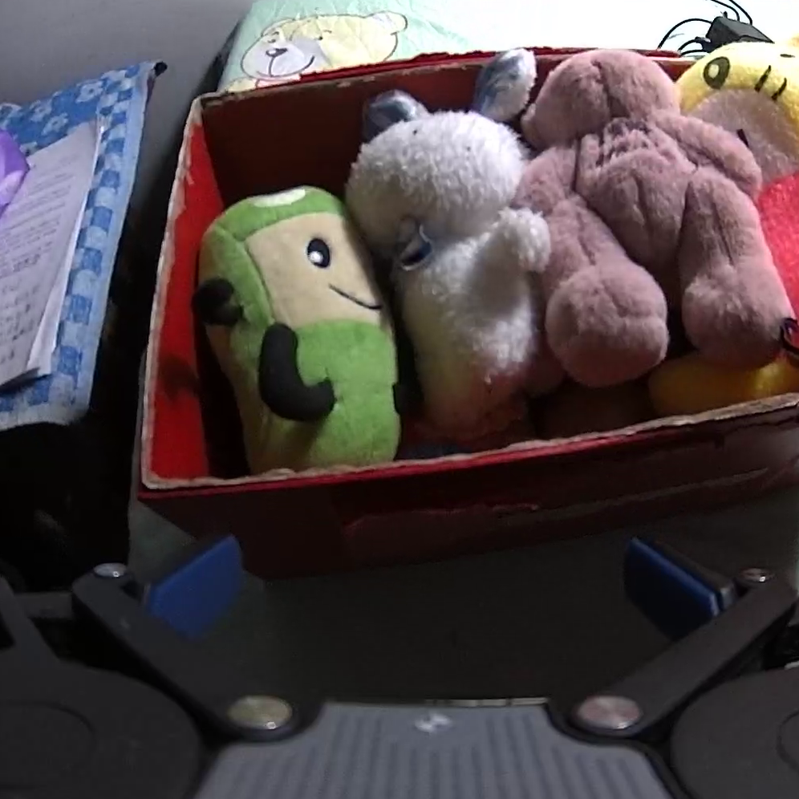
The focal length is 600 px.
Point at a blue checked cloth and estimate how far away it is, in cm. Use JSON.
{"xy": [113, 96], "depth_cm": 48.9}
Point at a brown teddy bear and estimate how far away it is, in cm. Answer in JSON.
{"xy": [643, 191], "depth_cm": 19.5}
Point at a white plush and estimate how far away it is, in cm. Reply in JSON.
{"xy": [434, 183], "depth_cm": 20.7}
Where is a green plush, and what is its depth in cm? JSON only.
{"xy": [300, 415], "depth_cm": 17.6}
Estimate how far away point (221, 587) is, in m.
0.118
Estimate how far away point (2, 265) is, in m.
0.398
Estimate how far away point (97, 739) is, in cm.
4.8
